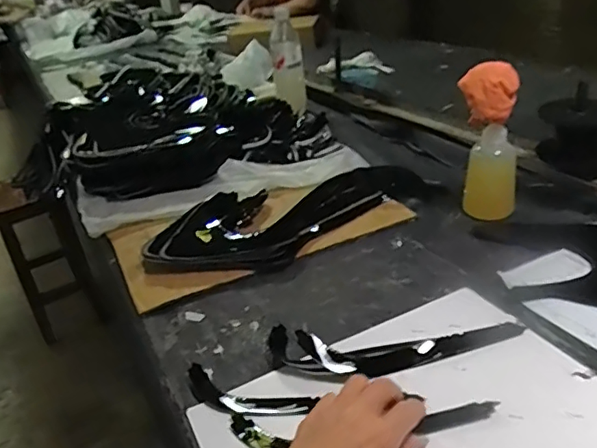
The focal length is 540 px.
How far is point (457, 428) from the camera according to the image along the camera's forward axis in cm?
43.5

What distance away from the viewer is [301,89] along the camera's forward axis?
1.27 metres

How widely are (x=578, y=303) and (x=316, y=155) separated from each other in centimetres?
52.2

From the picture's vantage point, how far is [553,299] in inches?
22.04

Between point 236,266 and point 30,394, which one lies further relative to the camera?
point 30,394

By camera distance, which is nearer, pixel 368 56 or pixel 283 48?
pixel 283 48

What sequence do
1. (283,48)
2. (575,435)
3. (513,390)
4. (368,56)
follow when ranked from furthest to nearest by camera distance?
(368,56) → (283,48) → (513,390) → (575,435)

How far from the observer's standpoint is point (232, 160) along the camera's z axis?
958 millimetres

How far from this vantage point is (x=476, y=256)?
2.148ft

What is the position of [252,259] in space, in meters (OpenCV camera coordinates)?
(-0.059, 0.046, 0.693)

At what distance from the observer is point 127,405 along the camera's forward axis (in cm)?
153.4

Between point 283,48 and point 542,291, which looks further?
point 283,48

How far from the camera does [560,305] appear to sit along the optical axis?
553mm

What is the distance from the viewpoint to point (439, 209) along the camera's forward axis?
76.4 cm

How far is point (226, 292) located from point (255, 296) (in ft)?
0.14

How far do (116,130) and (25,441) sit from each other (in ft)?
3.76

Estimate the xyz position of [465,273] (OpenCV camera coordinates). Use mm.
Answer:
(193, 57, 628)

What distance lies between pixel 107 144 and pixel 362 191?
0.43 metres

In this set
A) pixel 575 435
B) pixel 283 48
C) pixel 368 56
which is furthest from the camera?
pixel 368 56

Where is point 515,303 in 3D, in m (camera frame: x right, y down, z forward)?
(0.223, 0.081, 0.560)

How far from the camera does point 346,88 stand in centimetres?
125.3

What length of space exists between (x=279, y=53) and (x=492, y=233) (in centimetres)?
69.4

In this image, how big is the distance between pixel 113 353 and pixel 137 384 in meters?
0.16
